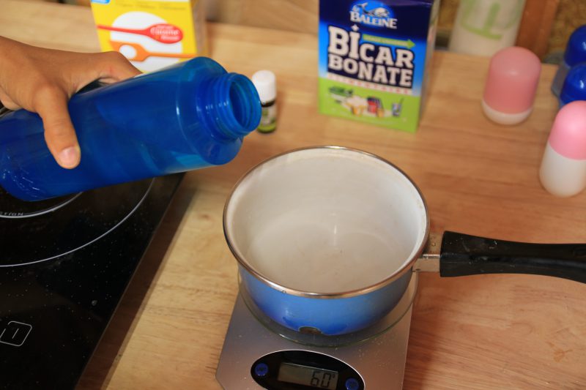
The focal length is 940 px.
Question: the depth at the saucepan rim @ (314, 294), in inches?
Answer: 27

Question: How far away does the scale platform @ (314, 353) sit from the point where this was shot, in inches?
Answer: 30

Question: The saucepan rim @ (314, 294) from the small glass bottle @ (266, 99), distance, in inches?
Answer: 12

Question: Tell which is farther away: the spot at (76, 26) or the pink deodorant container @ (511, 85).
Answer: spot at (76, 26)

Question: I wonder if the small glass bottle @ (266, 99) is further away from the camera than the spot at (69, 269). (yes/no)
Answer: Yes.

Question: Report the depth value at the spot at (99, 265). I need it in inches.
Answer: 32

